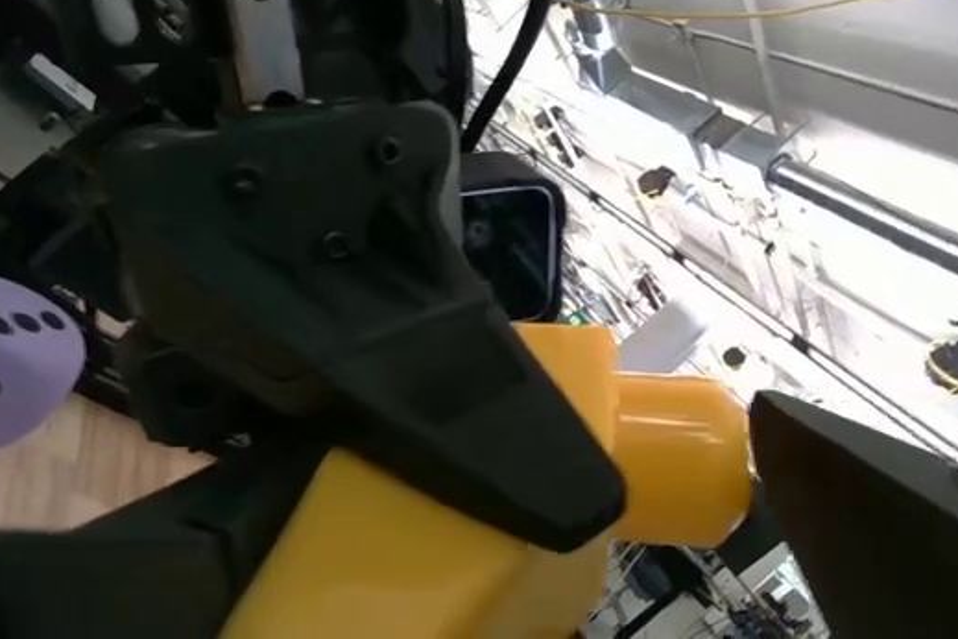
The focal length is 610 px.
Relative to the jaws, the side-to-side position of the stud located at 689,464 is 0.6 inches to the right.
